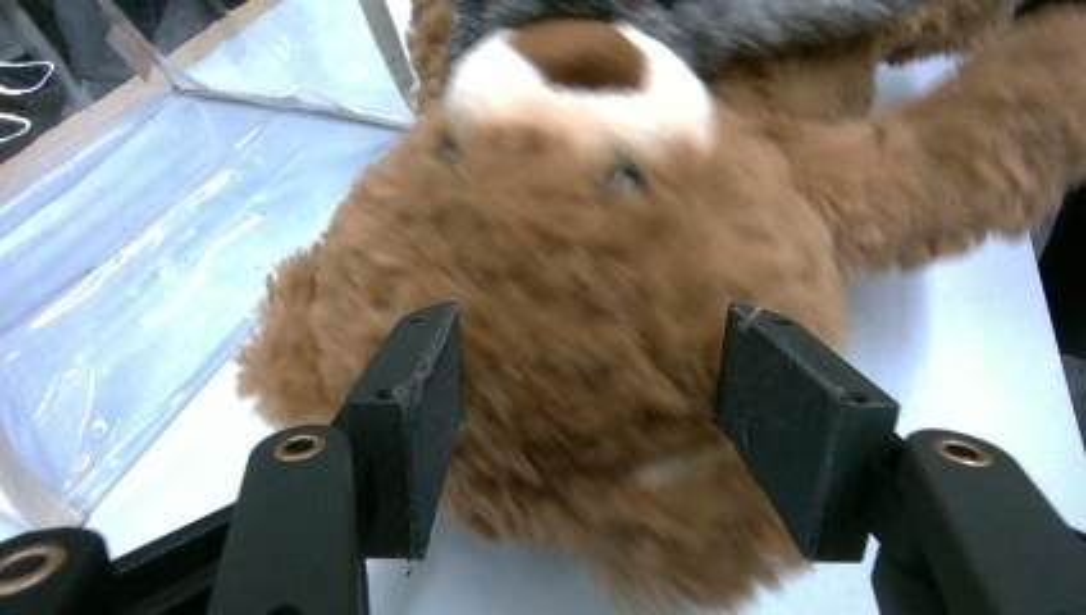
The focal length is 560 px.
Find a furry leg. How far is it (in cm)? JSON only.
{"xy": [948, 172], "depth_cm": 15.6}
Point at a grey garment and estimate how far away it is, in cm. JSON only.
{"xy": [710, 29], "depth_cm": 15.6}
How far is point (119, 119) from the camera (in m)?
0.354
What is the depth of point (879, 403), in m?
0.065
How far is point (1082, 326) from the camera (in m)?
0.399
